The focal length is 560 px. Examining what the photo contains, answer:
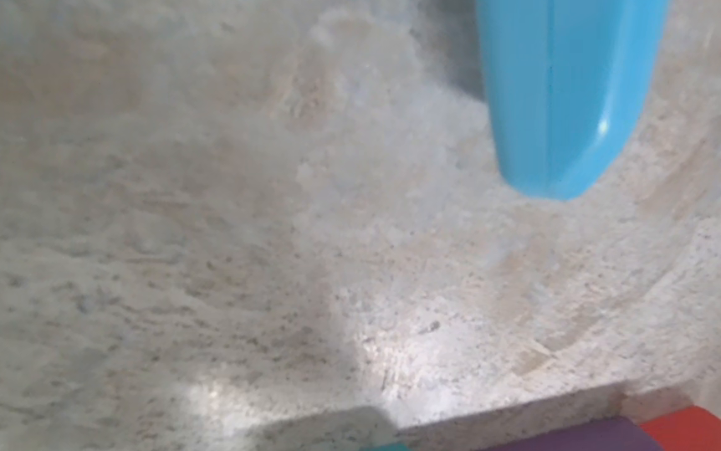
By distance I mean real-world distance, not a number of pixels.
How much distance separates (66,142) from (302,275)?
0.111ft

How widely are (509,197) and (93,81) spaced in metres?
0.06

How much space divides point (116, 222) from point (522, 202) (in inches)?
2.44

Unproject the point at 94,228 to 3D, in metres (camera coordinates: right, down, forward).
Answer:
(-0.033, 0.001, 0.071)

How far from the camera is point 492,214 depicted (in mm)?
93

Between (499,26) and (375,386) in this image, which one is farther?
(375,386)

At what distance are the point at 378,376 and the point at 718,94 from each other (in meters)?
0.08

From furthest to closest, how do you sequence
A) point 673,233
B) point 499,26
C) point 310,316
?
point 673,233 > point 310,316 > point 499,26

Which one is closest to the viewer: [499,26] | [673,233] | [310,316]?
[499,26]

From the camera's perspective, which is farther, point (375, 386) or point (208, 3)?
point (375, 386)

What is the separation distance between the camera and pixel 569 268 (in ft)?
0.34

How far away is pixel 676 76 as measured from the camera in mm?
98

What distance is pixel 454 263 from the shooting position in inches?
3.70

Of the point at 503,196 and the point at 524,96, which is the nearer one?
the point at 524,96

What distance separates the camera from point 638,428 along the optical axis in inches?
4.78

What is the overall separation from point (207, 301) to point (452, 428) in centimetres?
5.6

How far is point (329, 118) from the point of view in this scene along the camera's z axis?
0.08 metres

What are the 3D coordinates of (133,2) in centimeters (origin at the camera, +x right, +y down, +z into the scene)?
(-2.5, -2.2, 6.6)

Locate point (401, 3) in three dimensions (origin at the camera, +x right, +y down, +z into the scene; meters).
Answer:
(0.006, -0.026, 0.076)

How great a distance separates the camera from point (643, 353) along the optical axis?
0.402ft

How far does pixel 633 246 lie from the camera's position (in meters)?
0.11

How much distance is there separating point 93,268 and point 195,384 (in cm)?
2.2

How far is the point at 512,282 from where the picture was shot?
100 millimetres
